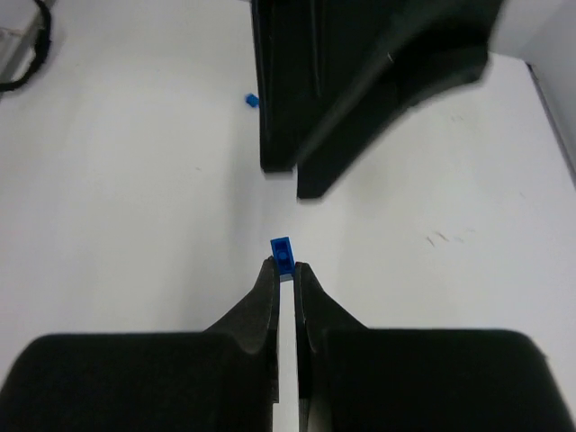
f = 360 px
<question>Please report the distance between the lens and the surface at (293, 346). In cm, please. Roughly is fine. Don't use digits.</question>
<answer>Seven centimetres</answer>
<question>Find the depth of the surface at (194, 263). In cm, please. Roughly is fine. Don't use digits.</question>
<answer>Thirty-two centimetres</answer>
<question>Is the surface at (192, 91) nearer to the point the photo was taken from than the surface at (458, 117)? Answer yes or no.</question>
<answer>Yes</answer>
